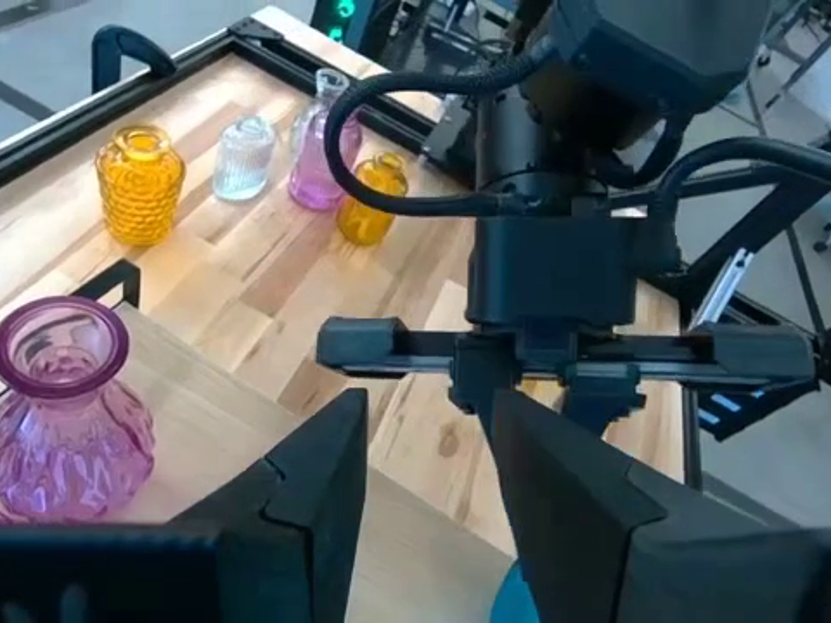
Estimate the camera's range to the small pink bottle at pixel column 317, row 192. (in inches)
24.6 inches
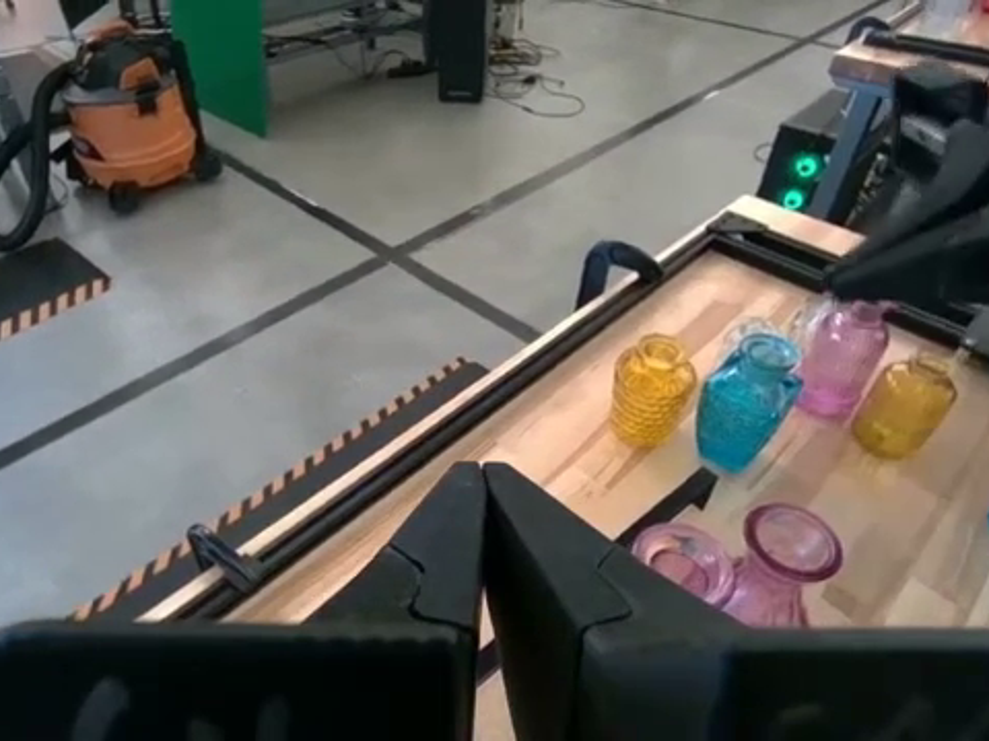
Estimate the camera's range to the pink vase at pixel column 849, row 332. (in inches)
24.7 inches
